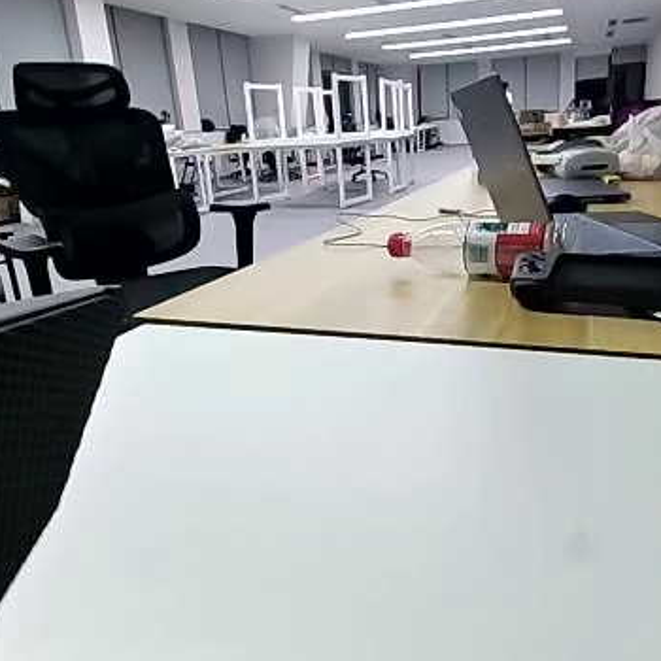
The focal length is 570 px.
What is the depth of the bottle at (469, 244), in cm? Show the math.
Physical size ~ 6.2 cm
Edge pixels: (469, 275), (470, 222)
Size in pixels = sqrt((470 - 469)**2 + (275 - 222)**2) = 53 px
Distance from the camera = focal length * physical size / size in pixels = 570 * 6.2 / 53 = 66.7 cm
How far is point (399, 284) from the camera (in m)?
0.679
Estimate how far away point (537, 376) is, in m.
0.421
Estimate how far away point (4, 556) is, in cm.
6.7
